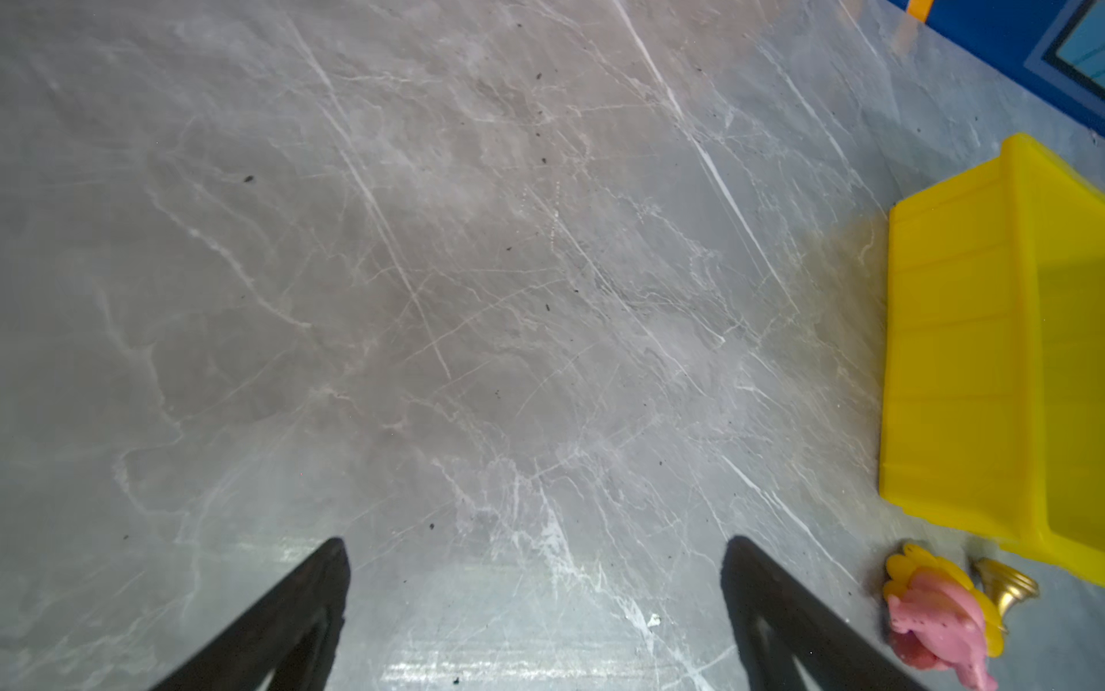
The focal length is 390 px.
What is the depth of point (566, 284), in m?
0.217
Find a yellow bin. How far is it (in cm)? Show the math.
Position in the image: (991, 464)
Edges: (992, 160), (992, 537)
Size in pixels = 537 - 160 = 377 px
Actual size ≈ 22.1 cm
Distance = focal length × actual size / size in pixels = 390 × 22.1 / 377 = 22.9 cm
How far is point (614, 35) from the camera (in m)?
0.259
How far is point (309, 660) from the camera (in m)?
0.079
